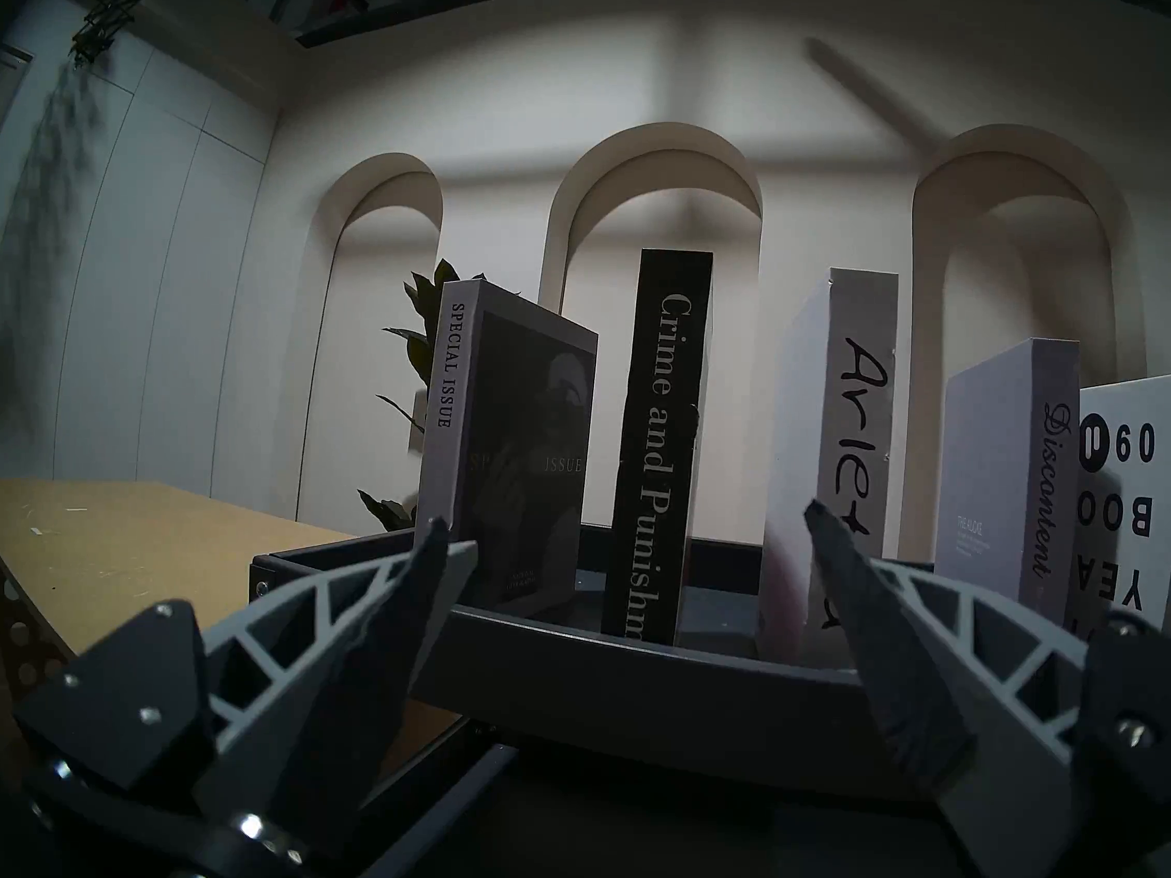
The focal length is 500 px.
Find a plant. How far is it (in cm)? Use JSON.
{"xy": [426, 292], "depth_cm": 158.9}
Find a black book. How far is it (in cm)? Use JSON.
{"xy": [661, 413], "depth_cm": 27.3}
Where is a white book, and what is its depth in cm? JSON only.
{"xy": [836, 370], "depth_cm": 27.5}
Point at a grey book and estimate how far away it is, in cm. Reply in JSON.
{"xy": [1011, 409], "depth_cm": 28.4}
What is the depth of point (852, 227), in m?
1.604
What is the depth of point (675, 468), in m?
0.270
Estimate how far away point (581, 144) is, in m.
1.886
